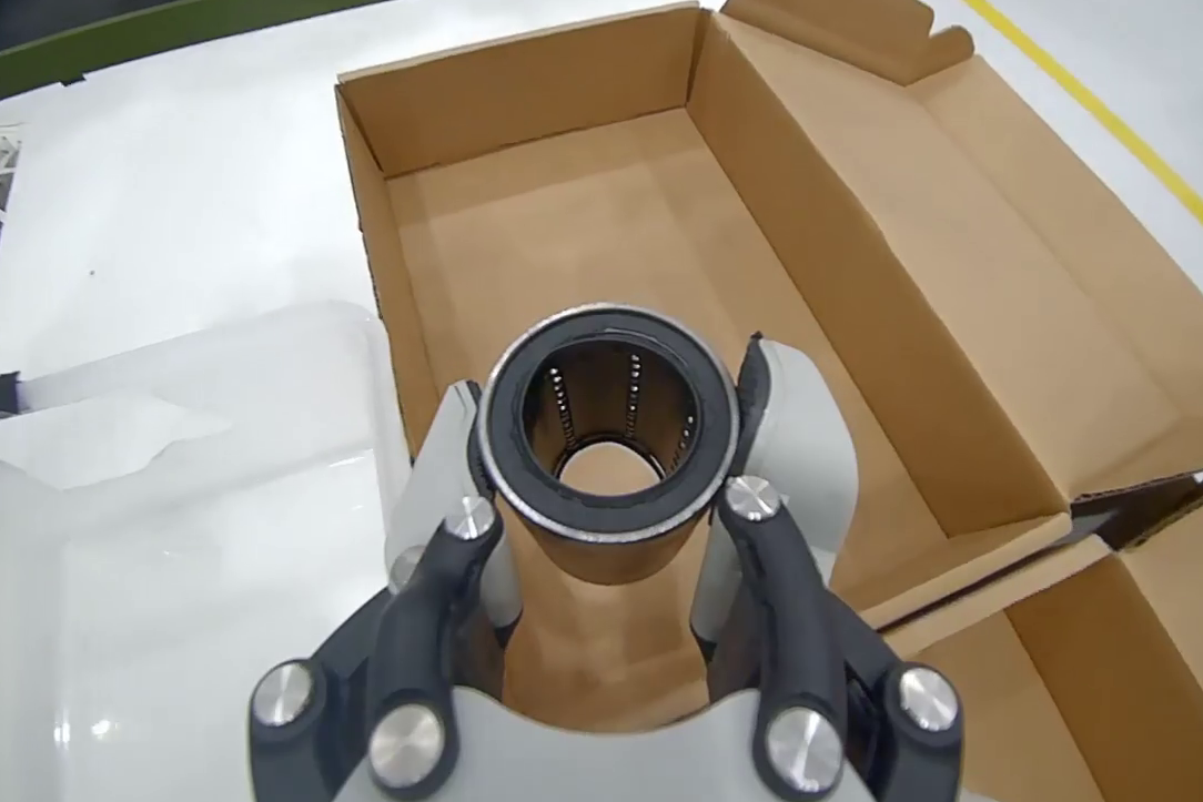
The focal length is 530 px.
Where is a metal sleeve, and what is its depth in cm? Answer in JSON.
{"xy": [604, 541], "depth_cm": 9.5}
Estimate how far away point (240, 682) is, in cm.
21.2
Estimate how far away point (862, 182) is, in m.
0.25
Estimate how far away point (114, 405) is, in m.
0.17
